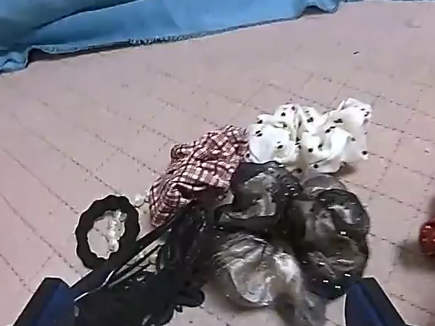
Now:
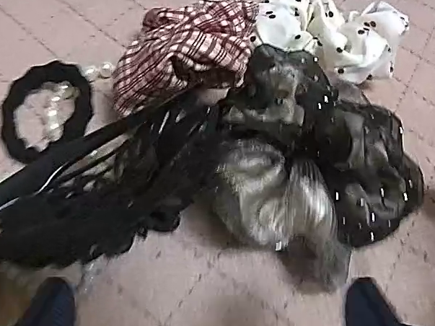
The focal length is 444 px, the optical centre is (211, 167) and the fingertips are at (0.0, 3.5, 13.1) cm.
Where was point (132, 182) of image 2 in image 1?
[166, 271]
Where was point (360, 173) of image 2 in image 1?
[316, 243]
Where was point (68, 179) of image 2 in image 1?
[124, 274]
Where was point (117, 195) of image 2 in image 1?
[156, 281]
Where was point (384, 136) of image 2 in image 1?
[338, 212]
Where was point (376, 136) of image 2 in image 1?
[323, 214]
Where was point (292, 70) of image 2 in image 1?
[266, 177]
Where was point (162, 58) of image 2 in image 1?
[170, 187]
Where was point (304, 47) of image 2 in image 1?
[285, 154]
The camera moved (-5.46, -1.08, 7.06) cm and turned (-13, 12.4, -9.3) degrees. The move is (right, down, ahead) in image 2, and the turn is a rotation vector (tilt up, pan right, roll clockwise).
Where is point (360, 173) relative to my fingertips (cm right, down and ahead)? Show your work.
Match in image 1: (316, 243)
Lens distortion: small
Without the rotation = (316, 243) rotated by (13, -12.4, 9.3) degrees = (212, 149)
Disparity in x = 212 − 360 = -148 px
Pixels from centre = 212 − 211 = 1 px
Depth = (focal length × move right − pixels from centre × move ahead) / disparity = (444 × (-5.46) − 1 × 7.06) / (-148) = (-2424.24 − 7.06) / (-148) = -2431.3 / (-148) = 16.4 cm
Right of the camera ≈ 5.7 cm
Down from the camera ≈ 0.2 cm
From the fingertips = (right, down, depth) − fingertips = (5.7, 0.2, 16.4) − (0.0, 3.5, 13.1) = (5.7, -3.3, 3.3) cm
Between the fingers? no
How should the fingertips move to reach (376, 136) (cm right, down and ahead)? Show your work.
Match in image 1: (323, 214)
Lens distortion: small
Without the rotation = (323, 214) rotated by (13, -12.4, 9.3) degrees = (224, 122)
Disparity in x = 224 − 376 = -152 px
Pixels from centre = 224 − 211 = 13 px
Depth = (focal length × move right − pixels from centre × move ahead) / disparity = (444 × (-5.46) − 13 × 7.06) / (-152) = (-2424.24 − 91.78) / (-152) = -2516.02 / (-152) = 16.6 cm
Right of the camera ≈ 6.5 cm
Down from the camera ≈ -1.2 cm
From the fingertips = (right, down, depth) − fingertips = (6.5, -1.2, 16.6) − (0.0, 3.5, 13.1) = (6.5, -4.7, 3.5) cm
Between the fingers? no
